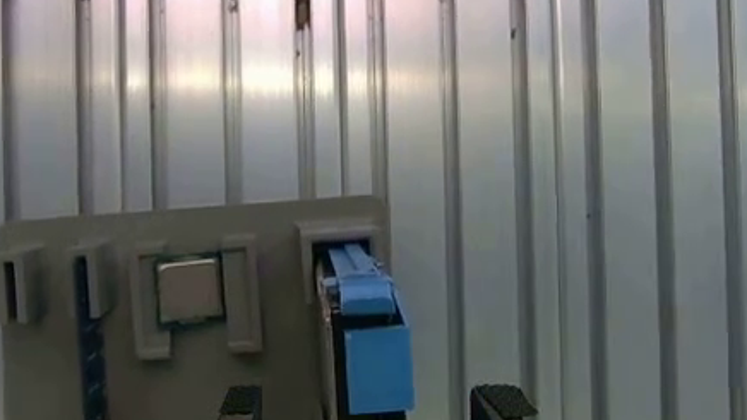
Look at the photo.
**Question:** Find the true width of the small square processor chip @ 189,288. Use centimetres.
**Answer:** 3

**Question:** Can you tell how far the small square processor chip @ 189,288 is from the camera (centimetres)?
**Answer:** 35

